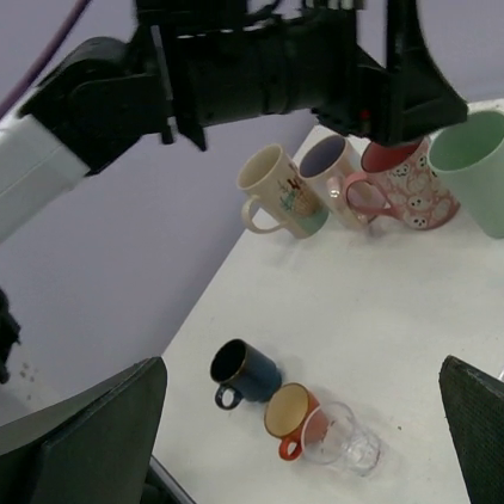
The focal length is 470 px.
Cropping steadily from the right border, which object starts losing pixels first: the dark blue mug or the pink cup @ (397, 172)?
Answer: the pink cup
As a diptych made by cutting this image in two, which panel omits the pink cup @ (397, 172), right or left?
Answer: left
